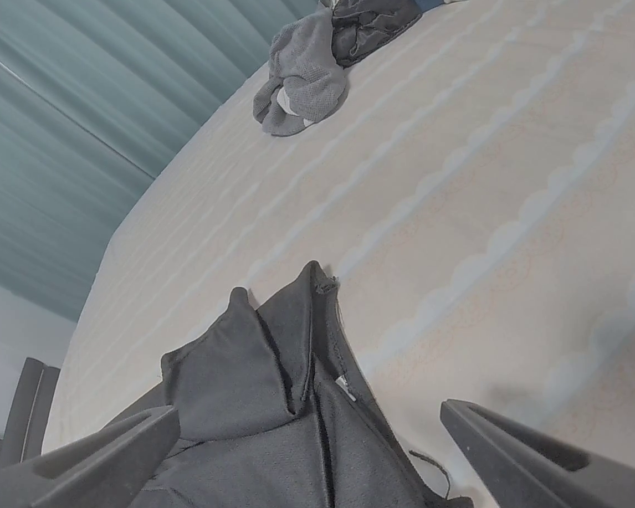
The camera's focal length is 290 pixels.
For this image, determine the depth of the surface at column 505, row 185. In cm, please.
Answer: about 16.8 centimeters
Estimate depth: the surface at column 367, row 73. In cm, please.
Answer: about 38.1 centimeters
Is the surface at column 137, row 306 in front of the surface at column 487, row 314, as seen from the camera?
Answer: no
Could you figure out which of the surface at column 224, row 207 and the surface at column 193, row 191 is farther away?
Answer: the surface at column 193, row 191
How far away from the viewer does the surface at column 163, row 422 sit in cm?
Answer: about 7.4 centimeters
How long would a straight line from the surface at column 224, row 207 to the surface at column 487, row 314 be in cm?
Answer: about 39.2 centimeters
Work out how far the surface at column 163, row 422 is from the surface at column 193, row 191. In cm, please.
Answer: about 62.3 centimeters
